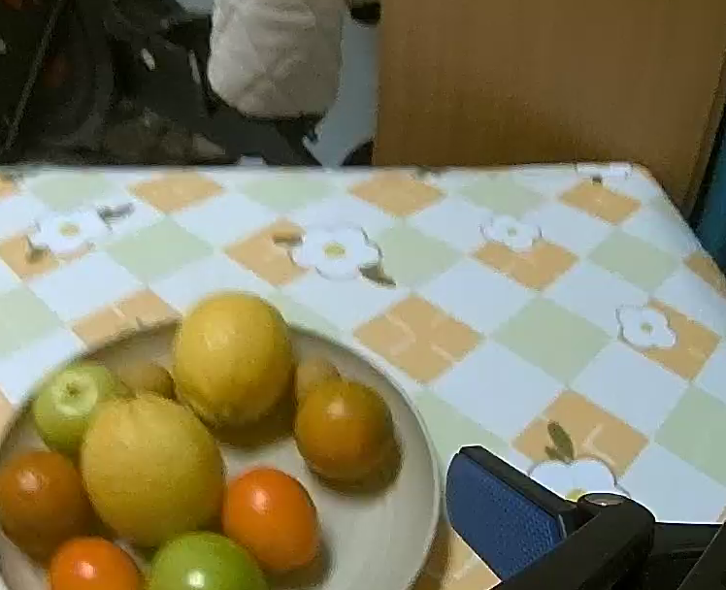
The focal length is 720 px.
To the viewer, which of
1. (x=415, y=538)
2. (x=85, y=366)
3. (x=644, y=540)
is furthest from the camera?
(x=85, y=366)

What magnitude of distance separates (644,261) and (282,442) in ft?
0.91

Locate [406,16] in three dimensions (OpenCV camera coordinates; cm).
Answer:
(4.5, -24.1, 60.4)

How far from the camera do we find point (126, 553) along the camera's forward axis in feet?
0.83

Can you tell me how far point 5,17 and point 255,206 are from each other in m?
1.03

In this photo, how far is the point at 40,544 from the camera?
253mm

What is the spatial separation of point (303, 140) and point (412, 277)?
0.86 meters

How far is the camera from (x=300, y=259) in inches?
17.48

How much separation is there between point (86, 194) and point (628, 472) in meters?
0.40

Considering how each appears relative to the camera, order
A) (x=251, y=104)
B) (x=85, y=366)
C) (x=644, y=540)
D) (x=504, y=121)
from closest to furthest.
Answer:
(x=644, y=540) < (x=85, y=366) < (x=504, y=121) < (x=251, y=104)

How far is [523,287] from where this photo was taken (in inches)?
17.15

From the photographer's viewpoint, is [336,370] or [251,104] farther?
[251,104]

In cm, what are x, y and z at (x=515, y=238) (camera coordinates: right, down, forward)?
(10.3, -3.7, 47.5)

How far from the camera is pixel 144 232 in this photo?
1.503ft

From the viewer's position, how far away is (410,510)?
0.960 feet

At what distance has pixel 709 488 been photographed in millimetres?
325

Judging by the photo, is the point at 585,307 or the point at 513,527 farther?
the point at 585,307

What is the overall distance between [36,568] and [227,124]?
0.95 m

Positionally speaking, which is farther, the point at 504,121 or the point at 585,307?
the point at 504,121

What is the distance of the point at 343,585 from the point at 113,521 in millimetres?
94

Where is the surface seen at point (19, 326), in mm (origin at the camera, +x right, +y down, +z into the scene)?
(-194, 19, 381)

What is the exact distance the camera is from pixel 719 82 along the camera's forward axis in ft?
1.69

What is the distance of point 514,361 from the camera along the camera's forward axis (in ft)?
1.26
